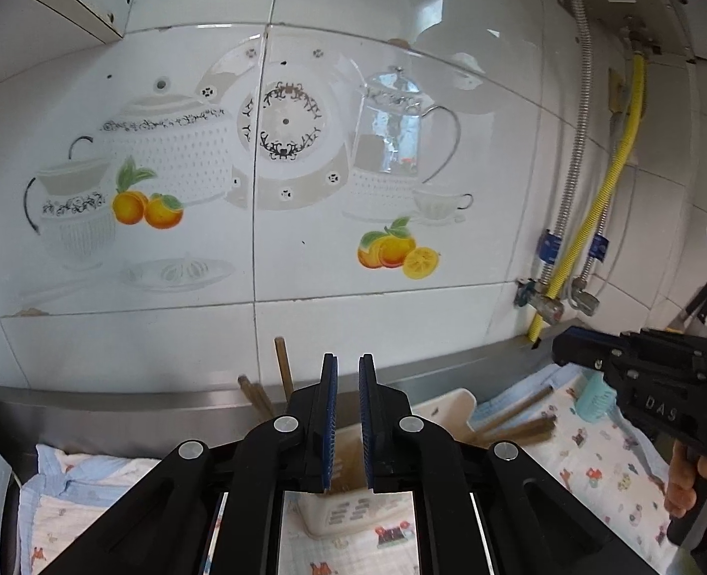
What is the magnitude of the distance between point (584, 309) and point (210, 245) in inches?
21.91

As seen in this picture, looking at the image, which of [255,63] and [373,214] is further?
[373,214]

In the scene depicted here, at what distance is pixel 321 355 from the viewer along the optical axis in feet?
1.119

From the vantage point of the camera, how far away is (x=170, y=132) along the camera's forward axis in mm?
187

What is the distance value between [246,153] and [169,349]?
0.203m

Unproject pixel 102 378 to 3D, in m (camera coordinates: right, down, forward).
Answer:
(-0.280, 0.103, 0.250)

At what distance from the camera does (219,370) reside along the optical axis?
11.88 inches

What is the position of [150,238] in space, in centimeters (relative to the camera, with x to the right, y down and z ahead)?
(-17.1, -4.1, 21.8)

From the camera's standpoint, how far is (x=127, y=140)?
17.4cm

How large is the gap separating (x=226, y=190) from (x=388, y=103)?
6.28 inches

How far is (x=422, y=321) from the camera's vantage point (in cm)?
37.3

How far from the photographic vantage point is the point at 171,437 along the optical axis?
287mm

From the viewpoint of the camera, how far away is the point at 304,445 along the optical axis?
0.076 metres

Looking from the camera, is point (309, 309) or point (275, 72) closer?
point (275, 72)

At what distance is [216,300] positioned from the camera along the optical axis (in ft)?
0.874

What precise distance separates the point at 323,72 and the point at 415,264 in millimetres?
214

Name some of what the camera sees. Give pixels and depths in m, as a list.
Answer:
- pale blue utensil (594, 395): 0.417 m

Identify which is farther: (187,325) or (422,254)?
(422,254)
